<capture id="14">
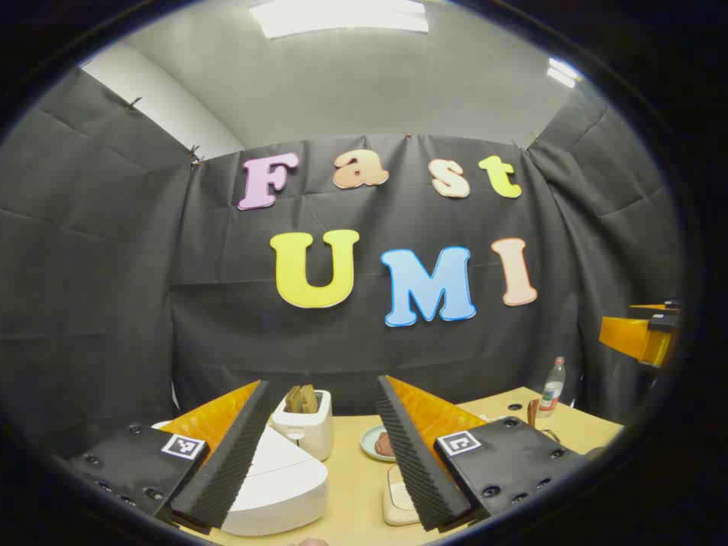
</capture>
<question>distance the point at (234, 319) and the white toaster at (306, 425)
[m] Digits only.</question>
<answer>0.619</answer>
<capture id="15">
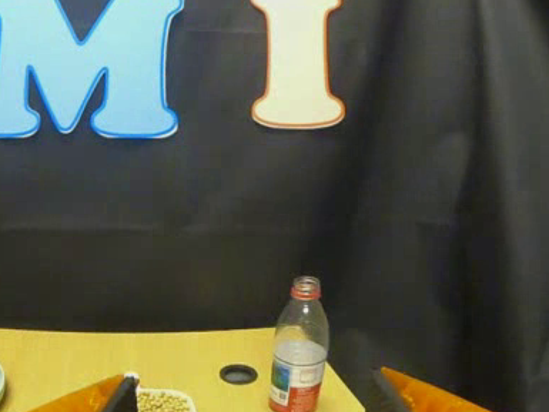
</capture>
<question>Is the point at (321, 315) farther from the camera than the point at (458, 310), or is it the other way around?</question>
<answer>point at (458, 310)</answer>
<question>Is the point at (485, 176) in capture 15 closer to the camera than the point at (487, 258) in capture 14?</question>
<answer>yes</answer>
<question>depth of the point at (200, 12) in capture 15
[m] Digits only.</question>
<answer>0.714</answer>
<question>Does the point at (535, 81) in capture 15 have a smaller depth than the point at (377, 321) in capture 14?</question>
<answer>yes</answer>
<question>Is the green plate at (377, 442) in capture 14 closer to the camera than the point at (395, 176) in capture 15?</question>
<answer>yes</answer>
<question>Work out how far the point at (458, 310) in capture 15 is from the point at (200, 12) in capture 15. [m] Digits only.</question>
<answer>0.748</answer>
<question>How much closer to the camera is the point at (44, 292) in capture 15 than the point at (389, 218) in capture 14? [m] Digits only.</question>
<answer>0.259</answer>
